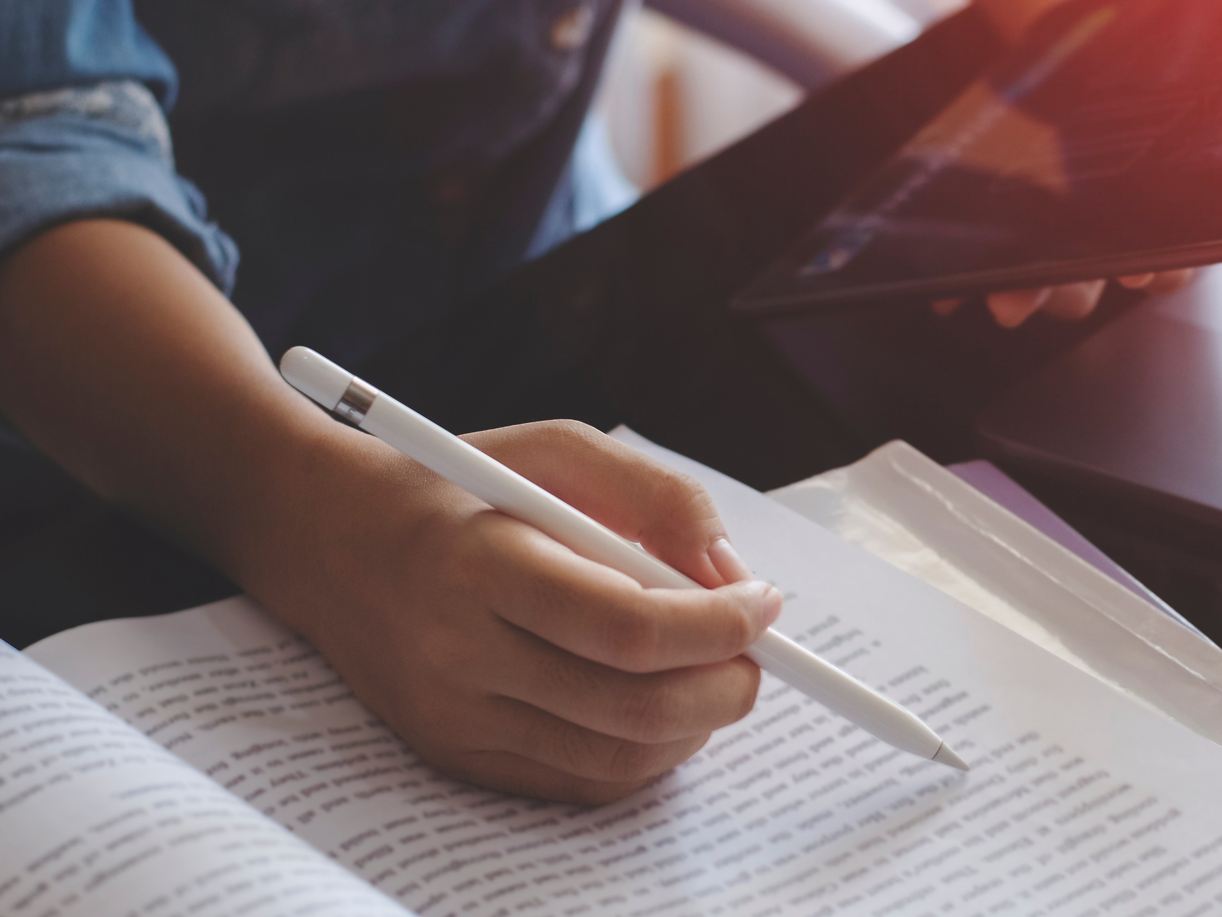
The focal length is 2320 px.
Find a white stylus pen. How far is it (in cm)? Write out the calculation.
Location: (595, 546)
Endpoints: (282, 354), (965, 770)
Size in pixels = sqrt((965 - 282)^2 + (770 - 354)^2) = 800 px
Physical size ≈ 15.6 cm
Distance = focal length * physical size / size in pixels = 2320 * 15.6 / 800 = 45.2 cm
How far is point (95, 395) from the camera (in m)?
0.544
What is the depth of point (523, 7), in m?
0.773
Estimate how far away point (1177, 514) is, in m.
0.542
